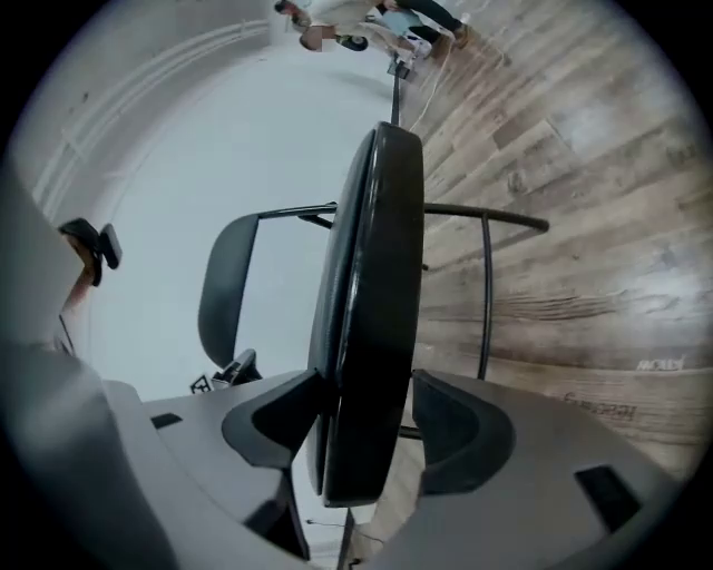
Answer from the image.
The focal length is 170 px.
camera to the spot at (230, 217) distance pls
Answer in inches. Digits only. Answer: 29.8
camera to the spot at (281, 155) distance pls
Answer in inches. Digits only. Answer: 34.9
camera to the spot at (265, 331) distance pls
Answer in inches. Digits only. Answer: 29.6
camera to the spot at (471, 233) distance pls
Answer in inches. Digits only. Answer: 16.3
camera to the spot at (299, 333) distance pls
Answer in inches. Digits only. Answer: 31.3
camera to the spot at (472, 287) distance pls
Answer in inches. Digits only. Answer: 15.6
